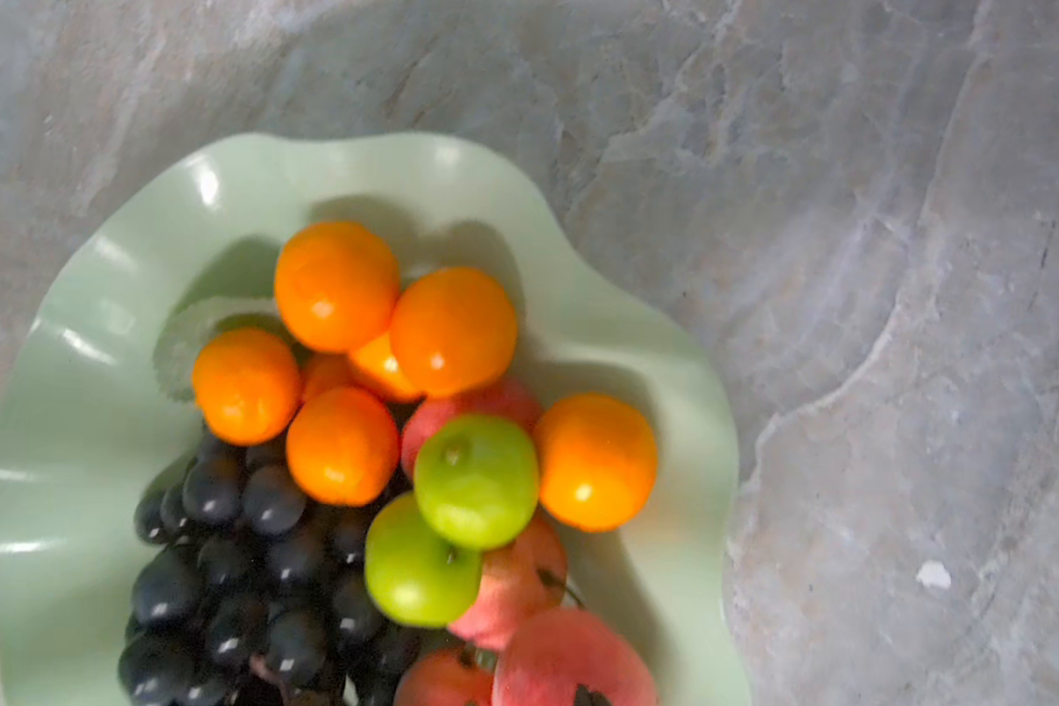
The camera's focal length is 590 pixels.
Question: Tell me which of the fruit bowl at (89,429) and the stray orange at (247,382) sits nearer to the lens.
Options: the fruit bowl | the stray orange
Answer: the stray orange

